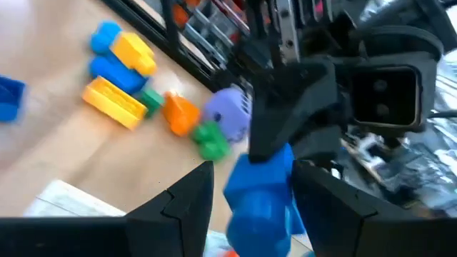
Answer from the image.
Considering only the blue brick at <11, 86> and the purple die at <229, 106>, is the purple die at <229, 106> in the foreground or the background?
the background
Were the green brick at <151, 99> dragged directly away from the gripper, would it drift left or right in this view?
left
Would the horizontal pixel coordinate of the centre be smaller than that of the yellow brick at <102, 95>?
no
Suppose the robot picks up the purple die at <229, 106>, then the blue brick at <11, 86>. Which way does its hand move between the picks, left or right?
left
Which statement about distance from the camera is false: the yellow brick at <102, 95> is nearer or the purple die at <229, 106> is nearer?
the purple die is nearer
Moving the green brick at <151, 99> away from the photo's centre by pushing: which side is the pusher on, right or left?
right
